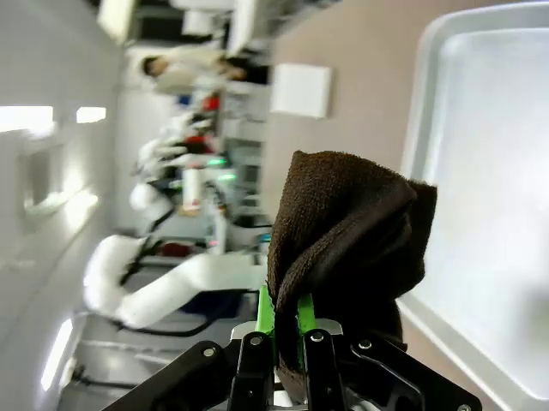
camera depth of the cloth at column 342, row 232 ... 12 centimetres
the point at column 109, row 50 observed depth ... 402 centimetres
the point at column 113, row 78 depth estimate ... 448 centimetres
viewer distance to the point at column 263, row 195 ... 106 centimetres
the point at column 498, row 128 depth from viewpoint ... 25 centimetres
